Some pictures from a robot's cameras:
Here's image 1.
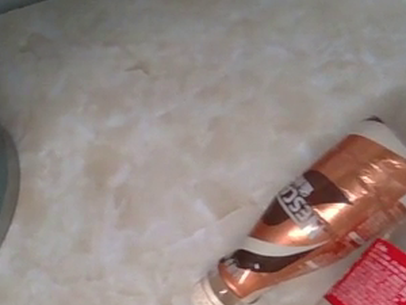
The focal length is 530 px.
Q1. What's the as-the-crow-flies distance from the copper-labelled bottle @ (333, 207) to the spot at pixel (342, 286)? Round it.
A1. roughly 4 centimetres

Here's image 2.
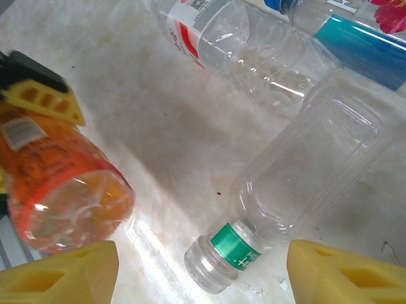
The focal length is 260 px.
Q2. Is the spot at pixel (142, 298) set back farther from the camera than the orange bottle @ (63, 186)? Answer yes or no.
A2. yes

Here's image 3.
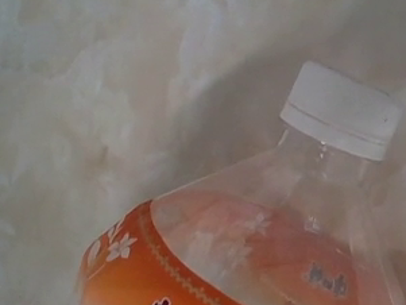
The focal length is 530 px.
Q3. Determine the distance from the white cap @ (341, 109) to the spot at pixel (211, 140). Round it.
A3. roughly 6 centimetres

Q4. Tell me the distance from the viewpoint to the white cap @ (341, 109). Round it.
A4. roughly 18 centimetres

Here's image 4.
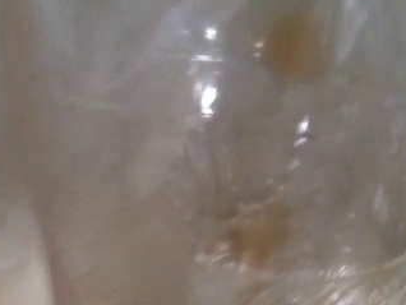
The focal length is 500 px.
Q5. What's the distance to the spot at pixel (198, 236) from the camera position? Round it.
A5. roughly 11 centimetres

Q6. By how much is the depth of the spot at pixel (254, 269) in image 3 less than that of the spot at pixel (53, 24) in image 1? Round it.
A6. 45 centimetres

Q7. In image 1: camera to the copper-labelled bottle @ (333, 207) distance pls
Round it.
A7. roughly 31 centimetres

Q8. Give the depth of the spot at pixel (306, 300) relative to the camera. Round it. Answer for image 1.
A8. roughly 35 centimetres

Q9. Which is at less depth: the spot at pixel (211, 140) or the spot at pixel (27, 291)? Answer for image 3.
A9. the spot at pixel (211, 140)

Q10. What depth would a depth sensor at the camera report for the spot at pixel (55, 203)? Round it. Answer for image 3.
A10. roughly 28 centimetres

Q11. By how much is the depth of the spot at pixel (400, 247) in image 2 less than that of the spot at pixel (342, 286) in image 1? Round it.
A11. 11 centimetres

